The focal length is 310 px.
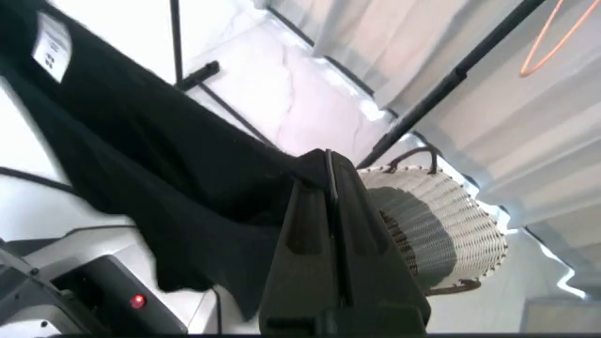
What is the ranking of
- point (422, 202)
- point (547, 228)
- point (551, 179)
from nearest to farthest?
point (422, 202) < point (551, 179) < point (547, 228)

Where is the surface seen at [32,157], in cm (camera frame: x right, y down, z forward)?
(-82.3, -3.8, 93.1)

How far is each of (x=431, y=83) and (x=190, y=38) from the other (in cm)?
105.4

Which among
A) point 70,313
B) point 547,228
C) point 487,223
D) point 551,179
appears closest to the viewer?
point 70,313

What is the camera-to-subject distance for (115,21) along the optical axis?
125.1cm

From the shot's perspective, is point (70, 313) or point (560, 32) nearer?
point (70, 313)

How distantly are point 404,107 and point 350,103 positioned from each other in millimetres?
247

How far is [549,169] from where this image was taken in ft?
3.753

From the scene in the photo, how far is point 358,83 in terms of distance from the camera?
1497mm

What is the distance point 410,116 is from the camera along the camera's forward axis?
25.11 inches

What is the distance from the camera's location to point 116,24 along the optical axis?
4.074ft

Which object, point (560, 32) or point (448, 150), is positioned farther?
point (448, 150)

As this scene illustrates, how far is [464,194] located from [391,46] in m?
0.802

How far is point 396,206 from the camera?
98.5 cm

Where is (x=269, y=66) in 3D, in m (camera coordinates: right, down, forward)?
(-0.133, -0.478, 1.405)

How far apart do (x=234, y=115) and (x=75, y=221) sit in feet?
2.112

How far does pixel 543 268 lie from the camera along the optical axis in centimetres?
136.6

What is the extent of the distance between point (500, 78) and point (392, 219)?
647 millimetres

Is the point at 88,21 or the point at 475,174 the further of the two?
the point at 475,174

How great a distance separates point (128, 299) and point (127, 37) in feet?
3.490

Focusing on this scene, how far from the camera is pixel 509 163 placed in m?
1.262

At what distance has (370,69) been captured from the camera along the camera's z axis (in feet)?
4.735

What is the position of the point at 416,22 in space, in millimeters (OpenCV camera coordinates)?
(475, -590, 1206)
